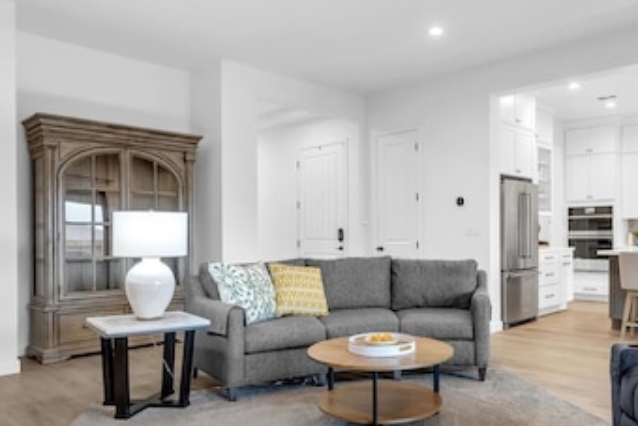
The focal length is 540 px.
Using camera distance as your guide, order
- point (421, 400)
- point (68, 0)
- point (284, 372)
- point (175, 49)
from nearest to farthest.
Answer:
point (421, 400)
point (284, 372)
point (68, 0)
point (175, 49)

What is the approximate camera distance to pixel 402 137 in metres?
6.45

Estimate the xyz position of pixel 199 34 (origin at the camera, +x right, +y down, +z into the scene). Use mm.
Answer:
(-1006, -1551, 4963)

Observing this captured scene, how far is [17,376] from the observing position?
14.1ft

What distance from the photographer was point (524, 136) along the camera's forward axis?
6.19 m

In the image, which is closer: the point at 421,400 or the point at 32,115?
the point at 421,400

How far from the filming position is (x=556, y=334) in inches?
210

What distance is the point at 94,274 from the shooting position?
501 cm

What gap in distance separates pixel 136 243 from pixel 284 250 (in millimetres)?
4462

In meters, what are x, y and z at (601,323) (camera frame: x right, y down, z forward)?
(3.28, 1.28, 5.91)

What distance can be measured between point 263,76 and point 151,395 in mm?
3571

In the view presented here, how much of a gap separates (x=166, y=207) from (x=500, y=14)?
11.6 ft

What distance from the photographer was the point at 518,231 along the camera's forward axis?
5.87 m

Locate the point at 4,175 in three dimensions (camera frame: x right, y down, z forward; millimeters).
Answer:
(-2319, -273, 4402)

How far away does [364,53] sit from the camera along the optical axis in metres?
5.33

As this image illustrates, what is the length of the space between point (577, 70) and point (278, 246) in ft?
15.1

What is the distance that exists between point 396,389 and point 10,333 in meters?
3.02

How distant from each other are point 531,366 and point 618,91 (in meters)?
4.14

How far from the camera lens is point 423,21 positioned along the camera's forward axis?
177 inches

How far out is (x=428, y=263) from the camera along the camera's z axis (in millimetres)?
4465

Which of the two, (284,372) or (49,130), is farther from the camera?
(49,130)

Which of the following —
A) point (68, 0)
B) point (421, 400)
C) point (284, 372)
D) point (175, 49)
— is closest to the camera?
point (421, 400)

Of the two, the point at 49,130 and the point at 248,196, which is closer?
the point at 49,130
